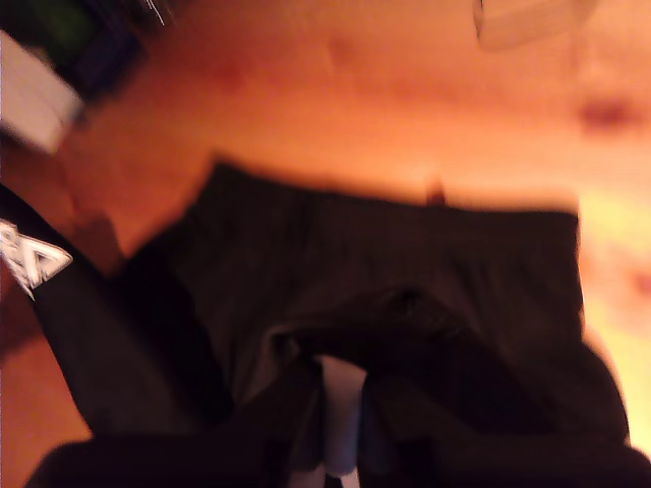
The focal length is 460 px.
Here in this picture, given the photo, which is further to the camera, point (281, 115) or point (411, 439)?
point (281, 115)

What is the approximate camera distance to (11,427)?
0.46m

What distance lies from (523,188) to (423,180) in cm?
8.5

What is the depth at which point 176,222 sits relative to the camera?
514 mm

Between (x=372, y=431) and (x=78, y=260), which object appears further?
(x=78, y=260)

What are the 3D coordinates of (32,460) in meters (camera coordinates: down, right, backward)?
(0.204, -0.283, -0.436)

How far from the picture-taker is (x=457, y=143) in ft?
1.40

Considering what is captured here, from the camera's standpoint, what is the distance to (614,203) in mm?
351

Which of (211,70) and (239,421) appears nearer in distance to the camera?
(239,421)

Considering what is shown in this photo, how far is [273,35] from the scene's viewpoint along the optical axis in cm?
60.9

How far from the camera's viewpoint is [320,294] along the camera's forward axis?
1.312ft

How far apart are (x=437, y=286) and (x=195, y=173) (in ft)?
1.06

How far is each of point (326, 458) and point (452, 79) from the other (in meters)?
0.43

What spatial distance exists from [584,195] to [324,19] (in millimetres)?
388

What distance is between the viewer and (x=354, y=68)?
1.713ft

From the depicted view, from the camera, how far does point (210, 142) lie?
21.97 inches

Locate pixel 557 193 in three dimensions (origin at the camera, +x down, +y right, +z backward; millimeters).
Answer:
(-40, 180, -371)

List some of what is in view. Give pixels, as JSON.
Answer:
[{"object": "shorts", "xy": [407, 305]}]
